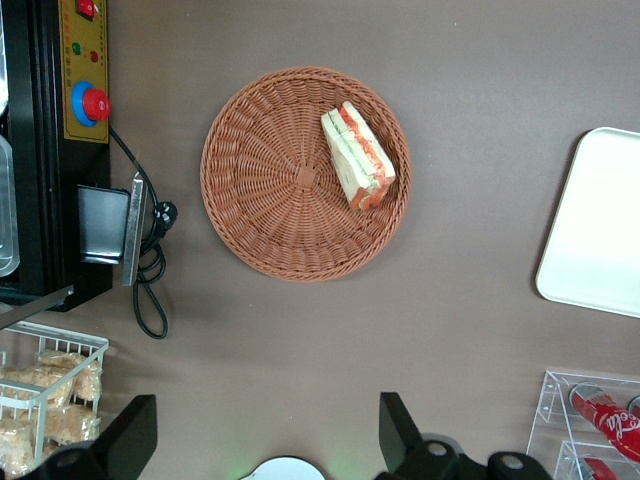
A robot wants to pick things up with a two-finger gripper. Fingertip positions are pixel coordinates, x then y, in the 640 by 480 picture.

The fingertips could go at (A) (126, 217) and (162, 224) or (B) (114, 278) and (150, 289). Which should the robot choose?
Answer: A

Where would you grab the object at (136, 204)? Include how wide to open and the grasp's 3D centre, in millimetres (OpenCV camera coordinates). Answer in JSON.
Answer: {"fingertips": [[124, 225], [161, 235]], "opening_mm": 56, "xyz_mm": [-259, -21, 556]}

